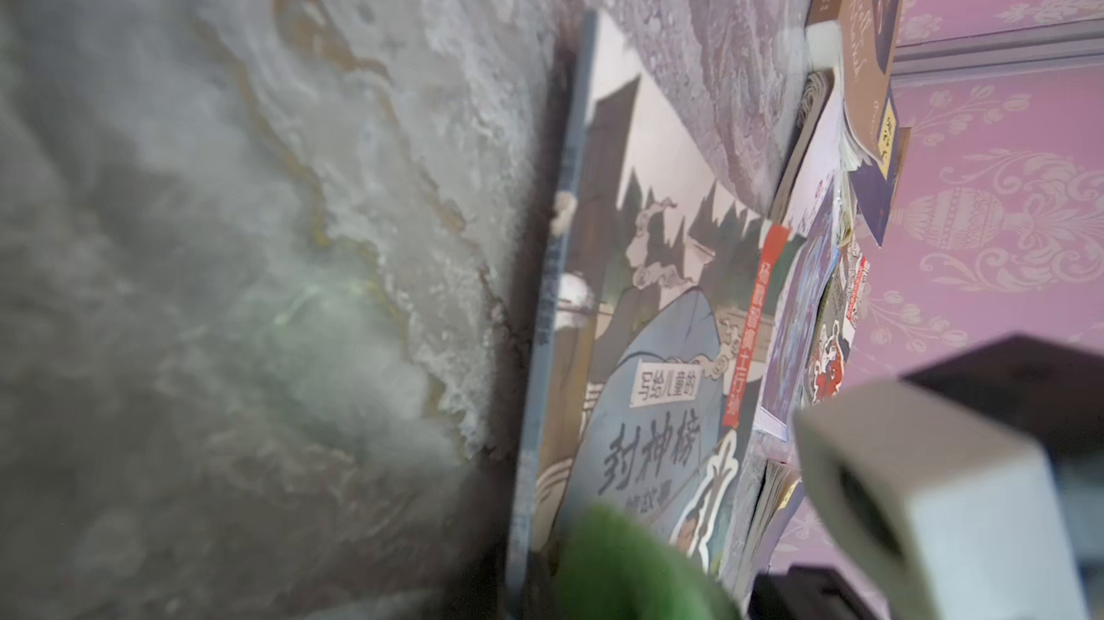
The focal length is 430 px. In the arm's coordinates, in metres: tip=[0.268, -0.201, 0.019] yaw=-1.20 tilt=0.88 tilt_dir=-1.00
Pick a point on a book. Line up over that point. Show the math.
Book: at (856, 2)
Where the gripper would land: (516, 573)
Error right in the picture ≈ 0.261 m
Error up in the picture ≈ 0.163 m
Picture right, in the arm's axes = (cos(yaw), sin(yaw)) = (cos(-1.20), sin(-1.20)) = (0.362, -0.932)
Picture up, in the arm's axes = (-sin(yaw), cos(yaw)) = (0.932, 0.362)
Move = error right · picture right + error up · picture up = 0.261 · (0.362, -0.932) + 0.163 · (0.932, 0.362) = (0.246, -0.184) m
Goal = tip + move = (0.268, -0.201) + (0.246, -0.184) = (0.514, -0.385) m
Distance to move = √(0.246² + (-0.184)²) = 0.307 m
Lined up to begin with (within 0.02 m)? 0.307 ≥ 0.02, so no
